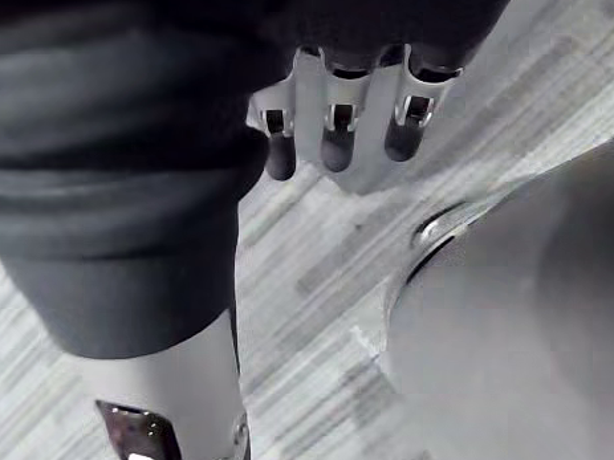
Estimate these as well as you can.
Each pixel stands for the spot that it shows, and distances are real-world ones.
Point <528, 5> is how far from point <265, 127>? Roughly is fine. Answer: Best guess: 574 millimeters.
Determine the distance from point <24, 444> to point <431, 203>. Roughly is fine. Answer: About 1080 millimeters.
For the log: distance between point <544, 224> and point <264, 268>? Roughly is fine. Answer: 624 millimeters
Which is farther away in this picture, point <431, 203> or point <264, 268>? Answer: The more distant is point <264, 268>.
